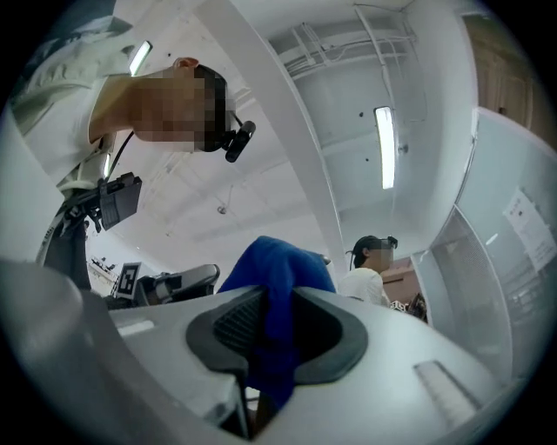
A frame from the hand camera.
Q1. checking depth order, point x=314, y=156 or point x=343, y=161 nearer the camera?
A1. Point x=314, y=156 is closest.

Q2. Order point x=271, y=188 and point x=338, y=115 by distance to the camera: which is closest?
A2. Looks like point x=338, y=115.

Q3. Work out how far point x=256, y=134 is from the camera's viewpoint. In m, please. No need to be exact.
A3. Approximately 2.0 metres.

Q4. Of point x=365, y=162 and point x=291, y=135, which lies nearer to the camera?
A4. It looks like point x=291, y=135 is nearer.

